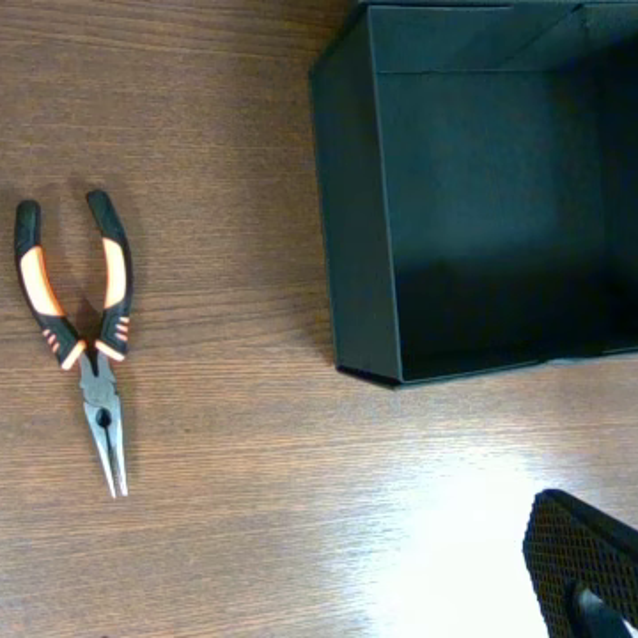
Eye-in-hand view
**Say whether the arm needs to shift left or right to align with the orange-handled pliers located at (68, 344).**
Left

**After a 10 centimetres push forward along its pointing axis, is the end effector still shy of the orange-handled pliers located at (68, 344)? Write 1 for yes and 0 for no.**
1

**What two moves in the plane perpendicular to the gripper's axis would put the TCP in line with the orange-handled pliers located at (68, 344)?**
9.9 centimetres left; 7.1 centimetres down

